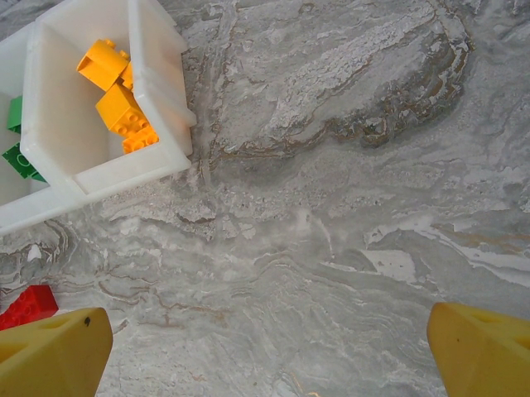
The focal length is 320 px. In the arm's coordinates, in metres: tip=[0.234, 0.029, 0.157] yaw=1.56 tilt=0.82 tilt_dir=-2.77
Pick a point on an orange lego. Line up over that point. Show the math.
Orange lego: pixel (103, 65)
Going straight down, the gripper lands at: (347, 307)
Error right in the image ≈ -0.197 m
Error up in the image ≈ 0.219 m
Image right, in the arm's axes = (cos(yaw), sin(yaw)) = (cos(1.56), sin(1.56)) = (0.011, 1.000)
Image up, in the arm's axes = (-sin(yaw), cos(yaw)) = (-1.000, 0.011)
Move = error right × image right + error up × image up = -0.197 × (0.011, 1.000) + 0.219 × (-1.000, 0.011) = (-0.221, -0.195) m
Target = tip + move = (0.234, 0.029) + (-0.221, -0.195) = (0.013, -0.166) m
Distance to move = √((-0.221)² + (-0.195)²) = 0.295 m
Lined up before the move (within 0.02 m)? 0.295 ≥ 0.02, so no
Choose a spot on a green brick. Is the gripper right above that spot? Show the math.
Green brick: pixel (15, 107)
Going straight down, the gripper lands at: (347, 307)
Error right in the image ≈ -0.348 m
Error up in the image ≈ 0.221 m
Image right, in the arm's axes = (cos(yaw), sin(yaw)) = (cos(1.56), sin(1.56)) = (0.011, 1.000)
Image up, in the arm's axes = (-sin(yaw), cos(yaw)) = (-1.000, 0.011)
Move = error right × image right + error up × image up = -0.348 × (0.011, 1.000) + 0.221 × (-1.000, 0.011) = (-0.225, -0.346) m
Target = tip + move = (0.234, 0.029) + (-0.225, -0.346) = (0.009, -0.317) m
Distance to move = √((-0.225)² + (-0.346)²) = 0.413 m
Lined up (within 0.02 m)? 0.413 ≥ 0.02, so no
